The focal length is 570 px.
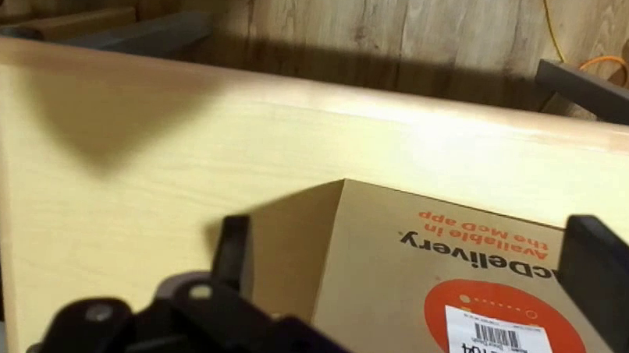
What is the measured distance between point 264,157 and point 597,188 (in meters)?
0.35

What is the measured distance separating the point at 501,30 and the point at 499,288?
0.95 metres

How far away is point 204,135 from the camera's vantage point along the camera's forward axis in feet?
2.01

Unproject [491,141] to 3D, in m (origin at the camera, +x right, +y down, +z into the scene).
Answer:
(0.183, -0.036, 0.597)

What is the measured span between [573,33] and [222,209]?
1.01 metres

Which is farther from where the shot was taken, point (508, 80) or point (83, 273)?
point (508, 80)

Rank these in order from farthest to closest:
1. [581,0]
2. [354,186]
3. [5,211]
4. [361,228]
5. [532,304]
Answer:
[581,0]
[5,211]
[354,186]
[361,228]
[532,304]

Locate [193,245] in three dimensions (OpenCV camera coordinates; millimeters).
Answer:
(-140, 81, 660)

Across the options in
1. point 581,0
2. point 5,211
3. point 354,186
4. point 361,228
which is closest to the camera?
point 361,228

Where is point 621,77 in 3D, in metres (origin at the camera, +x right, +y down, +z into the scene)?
(0.700, -0.226, 1.323)

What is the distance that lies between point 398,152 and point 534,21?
85.6cm

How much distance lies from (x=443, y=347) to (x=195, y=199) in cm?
33.7

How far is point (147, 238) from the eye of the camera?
25.93 inches

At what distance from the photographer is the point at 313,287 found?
66.9 cm

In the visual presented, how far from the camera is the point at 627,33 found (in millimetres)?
1293

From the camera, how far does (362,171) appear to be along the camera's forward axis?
0.62 metres

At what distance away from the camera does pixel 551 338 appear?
0.44 metres

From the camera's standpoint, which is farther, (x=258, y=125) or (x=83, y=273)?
(x=83, y=273)

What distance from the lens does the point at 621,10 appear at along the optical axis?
127.8 centimetres

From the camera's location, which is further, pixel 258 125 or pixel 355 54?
pixel 355 54

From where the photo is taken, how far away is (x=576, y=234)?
0.15 m

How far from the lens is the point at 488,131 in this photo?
0.59m

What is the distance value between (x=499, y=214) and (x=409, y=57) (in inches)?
30.38
